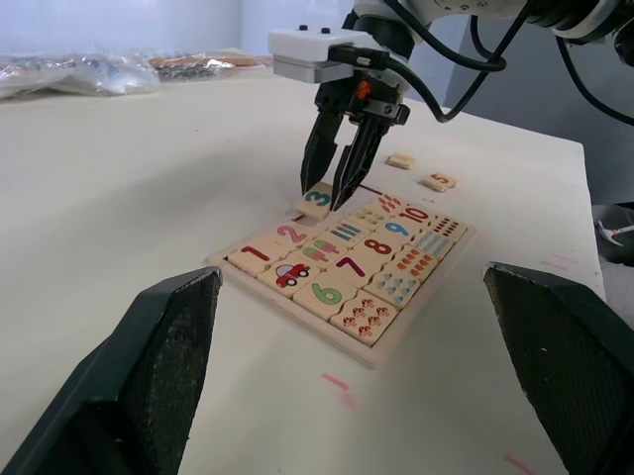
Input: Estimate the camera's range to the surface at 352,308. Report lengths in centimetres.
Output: 23.2 centimetres
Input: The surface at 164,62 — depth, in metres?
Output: 0.633 metres
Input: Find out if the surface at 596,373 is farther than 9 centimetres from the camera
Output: no
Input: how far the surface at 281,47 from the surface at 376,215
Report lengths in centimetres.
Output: 16.0 centimetres
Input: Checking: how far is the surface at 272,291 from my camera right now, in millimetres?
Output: 236 millimetres
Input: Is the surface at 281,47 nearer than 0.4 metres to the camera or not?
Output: yes
